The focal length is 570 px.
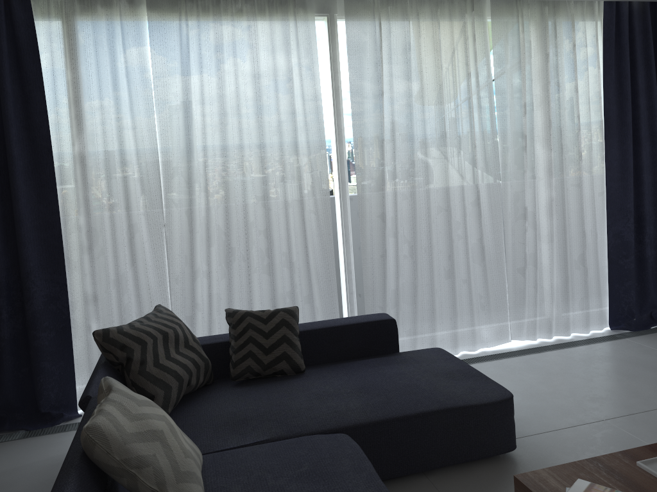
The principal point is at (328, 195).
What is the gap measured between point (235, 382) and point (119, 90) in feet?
6.25

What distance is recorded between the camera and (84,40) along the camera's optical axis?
353 centimetres

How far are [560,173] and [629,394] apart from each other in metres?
1.70

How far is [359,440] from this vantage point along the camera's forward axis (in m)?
2.42

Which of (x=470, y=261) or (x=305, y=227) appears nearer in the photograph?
(x=305, y=227)

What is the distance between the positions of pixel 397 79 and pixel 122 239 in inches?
84.7

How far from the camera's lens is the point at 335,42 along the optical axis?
3978mm

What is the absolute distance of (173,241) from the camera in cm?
366

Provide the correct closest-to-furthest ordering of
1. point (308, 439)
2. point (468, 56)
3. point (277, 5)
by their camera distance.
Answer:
1. point (308, 439)
2. point (277, 5)
3. point (468, 56)

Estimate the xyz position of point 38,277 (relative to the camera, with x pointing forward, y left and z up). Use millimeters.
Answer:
(3388, 1735, -492)

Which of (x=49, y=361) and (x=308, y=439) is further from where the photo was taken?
(x=49, y=361)

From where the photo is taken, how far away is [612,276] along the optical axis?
444cm

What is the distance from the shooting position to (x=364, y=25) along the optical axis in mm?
3915

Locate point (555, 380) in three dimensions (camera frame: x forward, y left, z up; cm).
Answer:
(351, -141, -115)

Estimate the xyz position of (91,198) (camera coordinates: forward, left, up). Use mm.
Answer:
(3499, 1464, -17)

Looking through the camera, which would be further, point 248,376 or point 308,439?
point 248,376

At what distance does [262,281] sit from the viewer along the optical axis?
383 centimetres

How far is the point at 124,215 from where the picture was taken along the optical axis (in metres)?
3.58

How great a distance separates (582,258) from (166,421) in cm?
351

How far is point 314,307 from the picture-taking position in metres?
3.86

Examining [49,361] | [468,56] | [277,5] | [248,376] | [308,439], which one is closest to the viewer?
[308,439]

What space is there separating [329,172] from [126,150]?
136 centimetres

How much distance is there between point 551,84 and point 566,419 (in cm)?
247
